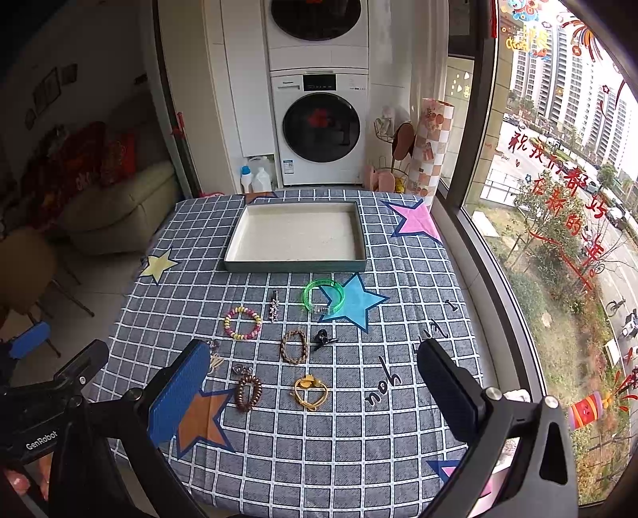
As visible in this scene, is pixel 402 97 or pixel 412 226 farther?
pixel 402 97

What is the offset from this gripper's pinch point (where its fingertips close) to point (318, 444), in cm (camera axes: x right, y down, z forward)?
(0.7, 21.2, 16.0)

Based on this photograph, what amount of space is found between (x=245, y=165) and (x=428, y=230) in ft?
4.417

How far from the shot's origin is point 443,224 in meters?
1.367

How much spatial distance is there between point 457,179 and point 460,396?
1453mm

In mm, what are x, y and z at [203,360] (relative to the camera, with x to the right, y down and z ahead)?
(-52, 42, 103)

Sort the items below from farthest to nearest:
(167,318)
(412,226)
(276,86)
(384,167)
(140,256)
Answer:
1. (384,167)
2. (140,256)
3. (276,86)
4. (412,226)
5. (167,318)

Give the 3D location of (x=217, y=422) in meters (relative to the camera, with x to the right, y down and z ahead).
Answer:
(-0.148, 0.234, 0.309)

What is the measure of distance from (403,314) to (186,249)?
52.5cm

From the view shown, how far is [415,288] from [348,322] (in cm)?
15.6

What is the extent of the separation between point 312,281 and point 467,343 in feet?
1.060

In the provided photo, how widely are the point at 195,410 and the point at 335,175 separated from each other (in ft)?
5.423

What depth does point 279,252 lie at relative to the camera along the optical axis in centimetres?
53.4

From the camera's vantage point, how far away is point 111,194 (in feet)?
3.312

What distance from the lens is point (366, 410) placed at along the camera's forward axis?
0.319m

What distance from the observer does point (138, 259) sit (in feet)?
4.426

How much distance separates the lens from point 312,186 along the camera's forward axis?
173.8cm

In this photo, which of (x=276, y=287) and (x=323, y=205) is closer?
(x=276, y=287)

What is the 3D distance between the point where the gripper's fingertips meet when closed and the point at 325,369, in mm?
265

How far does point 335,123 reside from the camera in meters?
1.331

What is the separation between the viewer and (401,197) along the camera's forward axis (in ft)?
2.194

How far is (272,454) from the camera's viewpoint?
0.280 meters

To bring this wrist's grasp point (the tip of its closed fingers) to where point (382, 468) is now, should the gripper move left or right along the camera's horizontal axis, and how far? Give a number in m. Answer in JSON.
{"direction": "right", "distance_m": 0.100}

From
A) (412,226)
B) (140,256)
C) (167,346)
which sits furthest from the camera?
(140,256)

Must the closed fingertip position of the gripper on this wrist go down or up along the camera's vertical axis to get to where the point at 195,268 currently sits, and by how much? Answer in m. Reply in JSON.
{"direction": "up", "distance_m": 0.044}

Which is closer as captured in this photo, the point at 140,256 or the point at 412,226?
the point at 412,226

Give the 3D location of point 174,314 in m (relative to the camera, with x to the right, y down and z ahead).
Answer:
(-0.282, 0.088, 0.441)
